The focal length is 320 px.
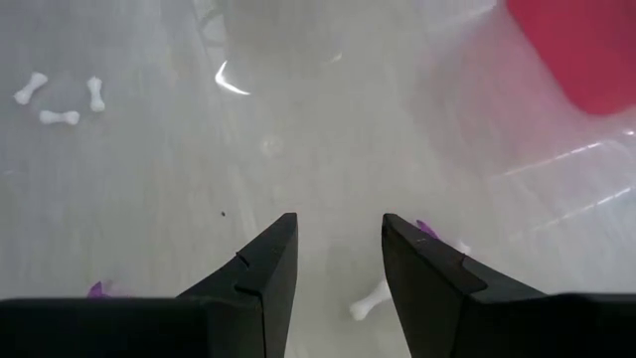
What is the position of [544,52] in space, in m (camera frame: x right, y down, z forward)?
(0.146, -0.080, 0.205)

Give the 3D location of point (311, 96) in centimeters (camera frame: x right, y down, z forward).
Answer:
(-0.3, -5.2, 21.3)

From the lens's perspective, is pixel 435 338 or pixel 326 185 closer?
pixel 435 338

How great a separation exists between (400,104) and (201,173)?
13.4cm

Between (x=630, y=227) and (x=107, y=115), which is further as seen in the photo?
(x=107, y=115)

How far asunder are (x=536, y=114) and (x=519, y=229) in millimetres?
75

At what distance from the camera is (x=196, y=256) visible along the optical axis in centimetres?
18.7

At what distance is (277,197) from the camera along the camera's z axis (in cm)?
19.4

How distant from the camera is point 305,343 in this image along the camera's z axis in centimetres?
17.1

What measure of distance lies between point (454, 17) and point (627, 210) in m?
0.16

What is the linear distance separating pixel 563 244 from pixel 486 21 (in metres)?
0.15

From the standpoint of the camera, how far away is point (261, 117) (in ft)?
0.69

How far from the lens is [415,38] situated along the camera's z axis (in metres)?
0.22

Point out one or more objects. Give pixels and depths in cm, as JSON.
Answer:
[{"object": "white trinket", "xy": [373, 297], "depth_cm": 17.5}]

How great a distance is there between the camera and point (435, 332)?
0.07m

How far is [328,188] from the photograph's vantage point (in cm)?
19.4

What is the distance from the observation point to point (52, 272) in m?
0.19

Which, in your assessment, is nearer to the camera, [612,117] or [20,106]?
[612,117]
